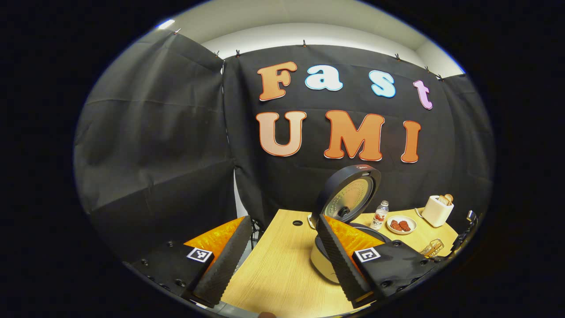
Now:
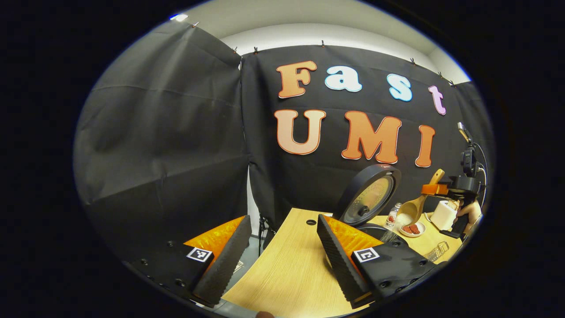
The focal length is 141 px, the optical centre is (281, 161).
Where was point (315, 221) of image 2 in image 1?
[302, 222]
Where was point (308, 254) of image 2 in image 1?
[294, 254]
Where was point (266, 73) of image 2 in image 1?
[248, 76]
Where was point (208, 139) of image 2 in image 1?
[191, 145]
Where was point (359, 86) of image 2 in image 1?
[340, 85]
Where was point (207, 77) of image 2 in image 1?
[188, 84]
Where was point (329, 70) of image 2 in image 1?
[309, 70]
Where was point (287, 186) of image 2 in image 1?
[273, 188]
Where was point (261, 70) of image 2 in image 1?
[243, 73]
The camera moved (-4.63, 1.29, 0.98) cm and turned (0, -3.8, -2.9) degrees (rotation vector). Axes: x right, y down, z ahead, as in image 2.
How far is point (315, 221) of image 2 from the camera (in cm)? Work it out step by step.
Same point in image 1: (302, 222)
Lens distortion: too large to triangulate
Depth by eye ~ 71.1 cm
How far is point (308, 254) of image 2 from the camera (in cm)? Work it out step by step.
Same point in image 1: (294, 254)
Lens distortion: too large to triangulate
Depth by eye ~ 44.3 cm
